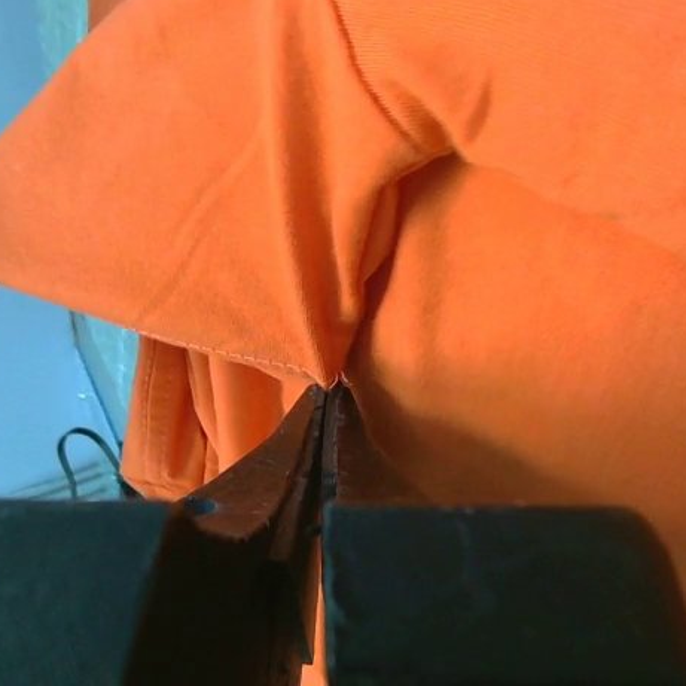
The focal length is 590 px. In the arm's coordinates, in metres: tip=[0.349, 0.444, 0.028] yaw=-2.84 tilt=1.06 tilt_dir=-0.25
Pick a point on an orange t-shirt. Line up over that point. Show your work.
Orange t-shirt: pixel (508, 203)
Where the gripper would land: (346, 392)
Offset right in the image ≈ 0.048 m
Offset up in the image ≈ 0.056 m
Image right, in the arm's axes = (cos(yaw), sin(yaw)) = (cos(-2.84), sin(-2.84)) = (-0.955, -0.297)
Image up, in the arm's axes = (-sin(yaw), cos(yaw)) = (0.297, -0.955)
Move = offset right × image right + offset up × image up = 0.048 × (-0.955, -0.297) + 0.056 × (0.297, -0.955) = (-0.029, -0.068) m
Target = tip + move = (0.349, 0.444) + (-0.029, -0.068) = (0.320, 0.376) m
Distance to move = √((-0.029)² + (-0.068)²) = 0.074 m
Lined up before moving (within 0.02 m)? 0.074 ≥ 0.02, so no
